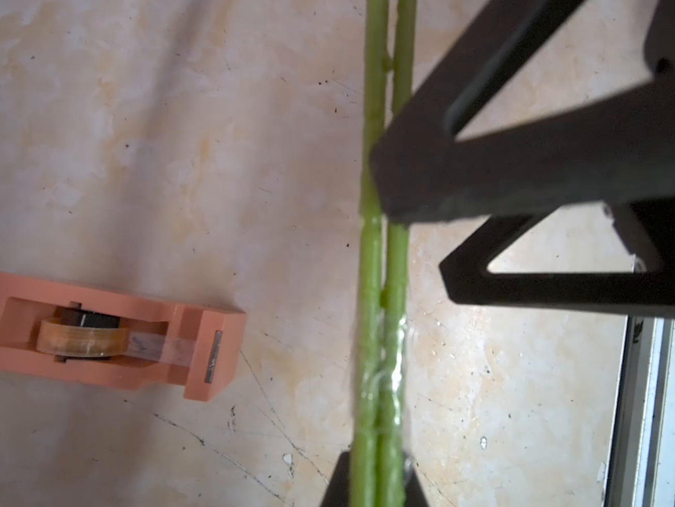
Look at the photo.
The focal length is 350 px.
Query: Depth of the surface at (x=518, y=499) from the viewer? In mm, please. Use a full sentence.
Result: The camera is separated from the surface at (x=518, y=499) by 237 mm.
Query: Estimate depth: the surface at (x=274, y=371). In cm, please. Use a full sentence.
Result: The range from the camera to the surface at (x=274, y=371) is 24.0 cm.
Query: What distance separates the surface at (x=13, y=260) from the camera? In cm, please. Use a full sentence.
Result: The surface at (x=13, y=260) is at a depth of 24.0 cm.
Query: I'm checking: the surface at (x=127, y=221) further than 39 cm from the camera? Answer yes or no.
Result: no
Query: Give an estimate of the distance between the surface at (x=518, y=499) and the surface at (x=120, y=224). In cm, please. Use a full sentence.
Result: The estimated distance from the surface at (x=120, y=224) to the surface at (x=518, y=499) is 33.5 cm.
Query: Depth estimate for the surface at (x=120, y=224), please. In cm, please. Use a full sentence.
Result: The depth of the surface at (x=120, y=224) is 24.8 cm.
